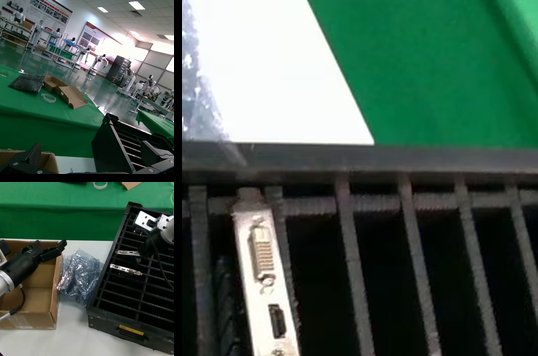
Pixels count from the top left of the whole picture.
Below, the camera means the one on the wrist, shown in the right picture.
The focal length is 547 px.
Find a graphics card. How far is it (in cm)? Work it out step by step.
Position in the image: (262, 295)
Endpoints: (244, 295), (287, 289)
Size in pixels = √((287 − 244)² + (295 − 289)²) = 43 px
Physical size ≈ 1.9 cm
Distance from the camera = focal length × physical size / size in pixels = 547 × 1.9 / 43 = 24.2 cm
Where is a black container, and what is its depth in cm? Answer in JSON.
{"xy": [253, 157], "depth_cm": 24.7}
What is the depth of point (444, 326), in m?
0.291
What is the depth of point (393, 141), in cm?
84.6
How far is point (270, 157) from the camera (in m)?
0.250
